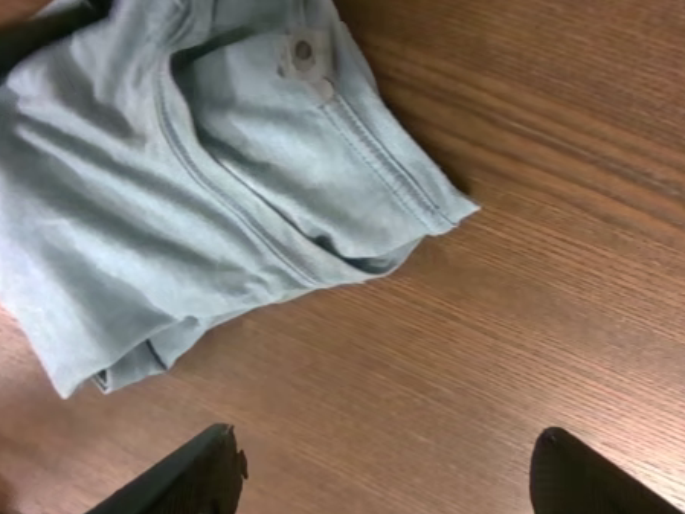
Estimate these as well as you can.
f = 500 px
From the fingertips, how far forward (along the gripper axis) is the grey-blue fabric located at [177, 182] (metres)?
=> Something like 0.181 m.
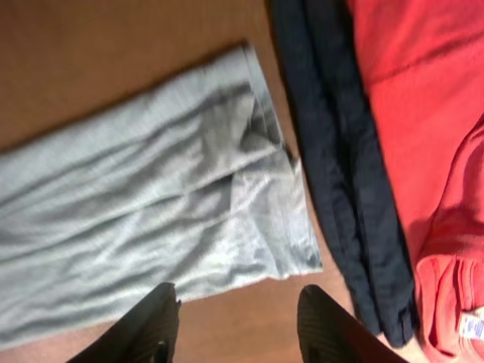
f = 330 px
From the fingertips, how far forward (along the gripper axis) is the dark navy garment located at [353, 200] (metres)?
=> Something like 0.154 m.
